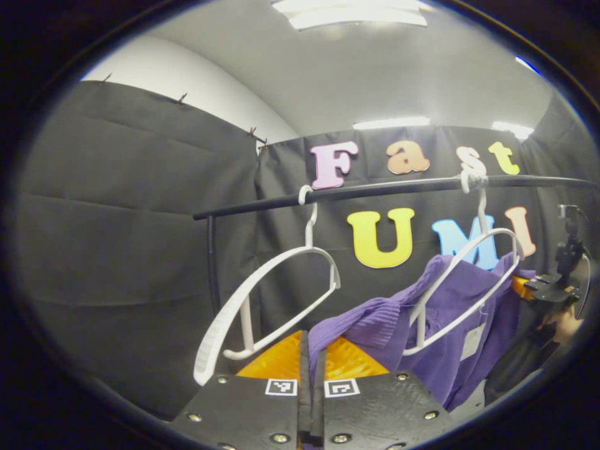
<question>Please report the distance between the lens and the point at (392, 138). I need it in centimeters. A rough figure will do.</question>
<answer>I'd estimate 97 centimeters.</answer>
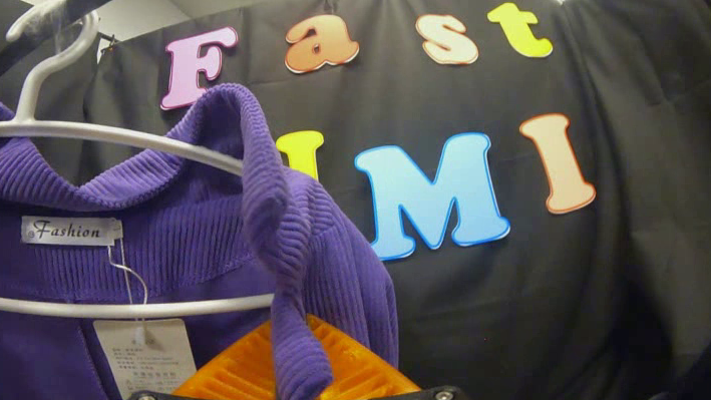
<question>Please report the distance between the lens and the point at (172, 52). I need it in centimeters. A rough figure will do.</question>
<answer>I'd estimate 86 centimeters.</answer>
